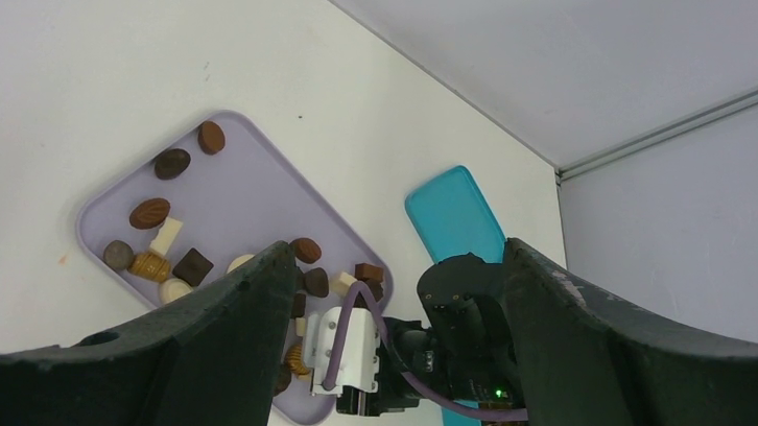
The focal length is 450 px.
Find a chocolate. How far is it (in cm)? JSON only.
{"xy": [170, 163], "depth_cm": 43.0}
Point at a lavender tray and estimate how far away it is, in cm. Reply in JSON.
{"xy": [247, 203], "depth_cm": 49.3}
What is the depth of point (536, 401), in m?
0.112
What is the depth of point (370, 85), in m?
0.710
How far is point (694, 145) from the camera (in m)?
0.928
